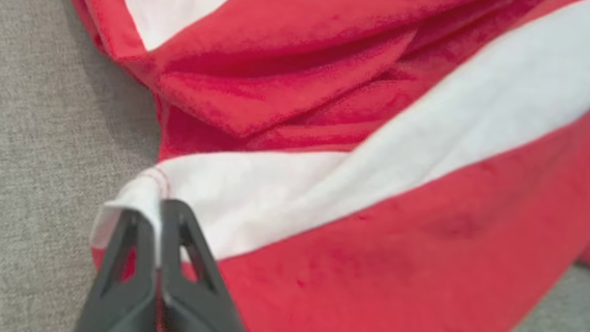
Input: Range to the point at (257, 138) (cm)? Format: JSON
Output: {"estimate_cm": 15.4}
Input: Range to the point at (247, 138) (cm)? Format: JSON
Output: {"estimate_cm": 15.4}
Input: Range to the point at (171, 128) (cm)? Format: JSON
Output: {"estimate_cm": 15.1}
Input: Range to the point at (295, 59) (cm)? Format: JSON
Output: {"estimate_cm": 15.4}
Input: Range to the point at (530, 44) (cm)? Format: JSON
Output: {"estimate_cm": 16.6}
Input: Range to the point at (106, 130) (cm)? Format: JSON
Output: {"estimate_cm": 15.7}
